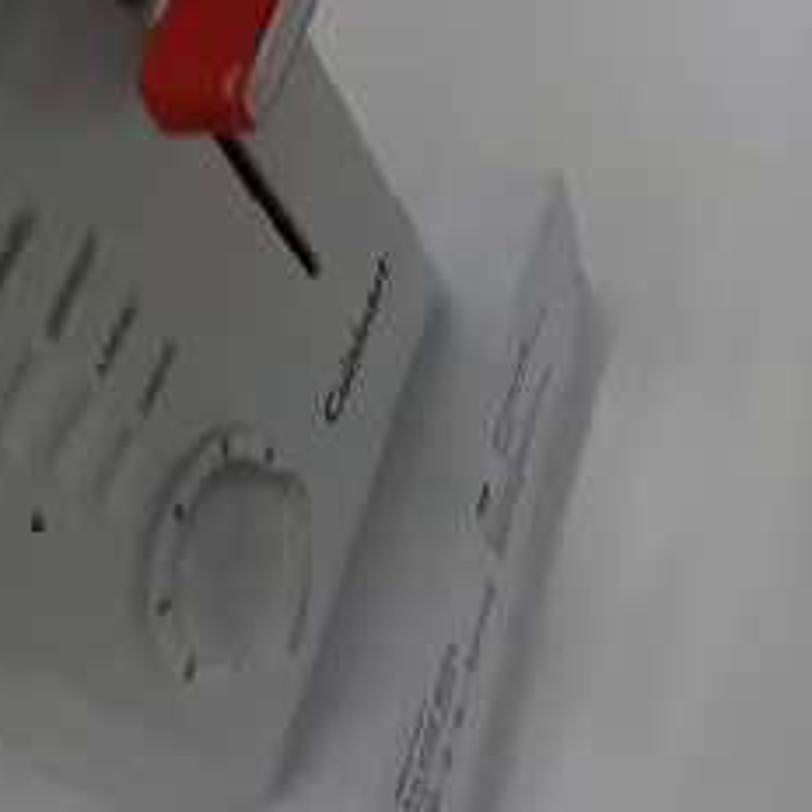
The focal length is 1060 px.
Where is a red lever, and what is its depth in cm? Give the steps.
Pixel: (215, 43)
Opposite edges: (166, 15), (286, 72)
Span in the image = √((286 − 166)² + (72 − 15)²) = 133 px
Physical span ≈ 2.2 cm
Distance from the camera = focal length × physical span / span in the image = 1060 × 2.2 / 133 = 17.5 cm
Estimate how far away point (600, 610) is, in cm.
30.4
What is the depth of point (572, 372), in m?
0.340
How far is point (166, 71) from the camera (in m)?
0.166
